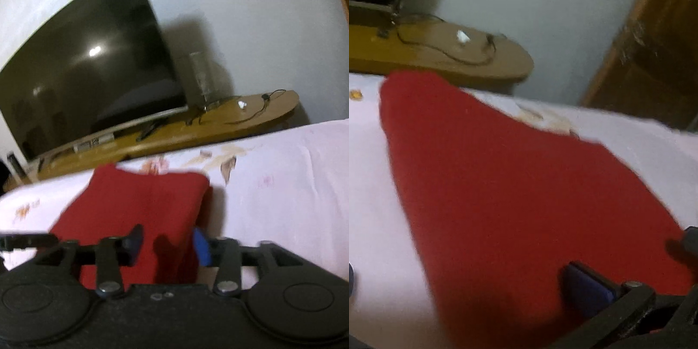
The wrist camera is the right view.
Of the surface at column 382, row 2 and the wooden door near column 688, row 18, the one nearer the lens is the surface at column 382, row 2.
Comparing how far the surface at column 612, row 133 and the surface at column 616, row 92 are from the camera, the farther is the surface at column 616, row 92.
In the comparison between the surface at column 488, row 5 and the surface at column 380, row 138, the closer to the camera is the surface at column 380, row 138.
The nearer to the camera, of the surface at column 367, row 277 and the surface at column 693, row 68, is the surface at column 367, row 277.
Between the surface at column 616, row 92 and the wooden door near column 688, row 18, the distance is 0.55 m.
